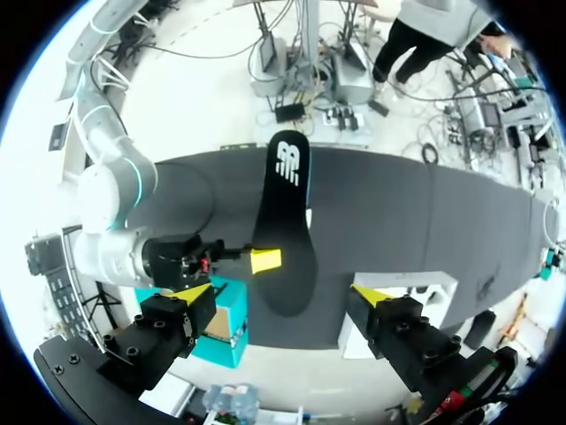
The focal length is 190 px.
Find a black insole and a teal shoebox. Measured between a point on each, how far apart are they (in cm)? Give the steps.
Black insole: at (286, 287), depth ≈ 24.1 cm
Teal shoebox: at (223, 343), depth ≈ 57.8 cm
Gap in the image plane ≈ 45.7 cm
Depth gap = 57.8 - 24.1 = 33.7 cm
Total distance = sqrt(gap in the image plane^2 + depth gap^2) = sqrt(45.7^2 + 33.7^2) = 56.8 cm
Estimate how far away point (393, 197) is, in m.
0.49
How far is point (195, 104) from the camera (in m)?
1.27
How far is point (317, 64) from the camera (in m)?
0.83
